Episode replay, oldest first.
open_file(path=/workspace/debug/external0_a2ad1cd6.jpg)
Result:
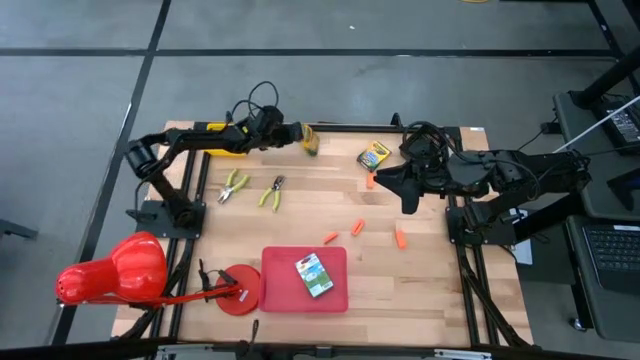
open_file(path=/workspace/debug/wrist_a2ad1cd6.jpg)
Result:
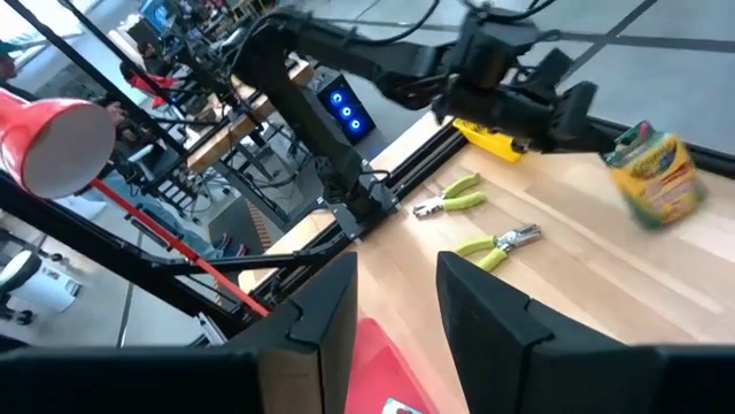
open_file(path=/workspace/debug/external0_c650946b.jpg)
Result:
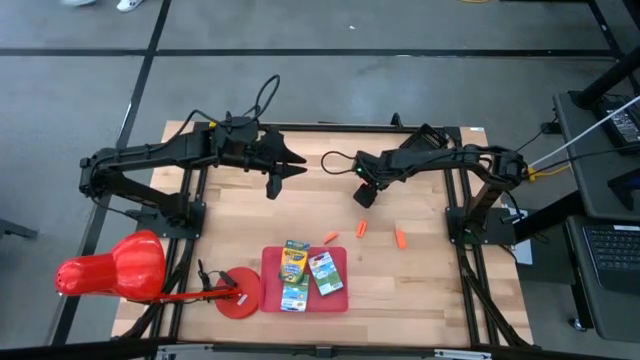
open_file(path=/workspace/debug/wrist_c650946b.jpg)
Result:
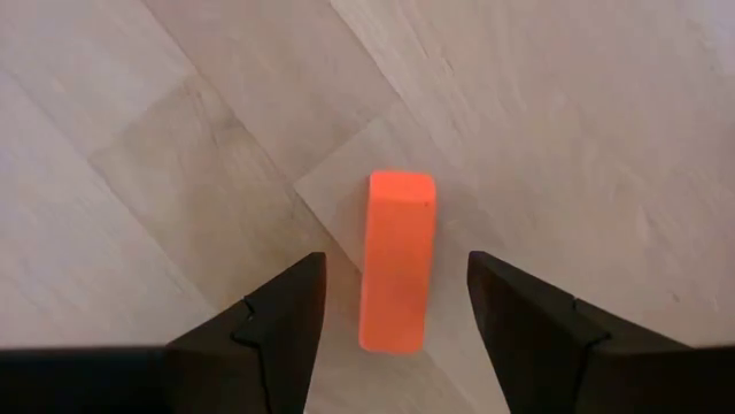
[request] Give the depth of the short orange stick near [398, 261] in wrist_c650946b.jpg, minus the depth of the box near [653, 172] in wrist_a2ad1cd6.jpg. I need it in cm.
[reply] -31
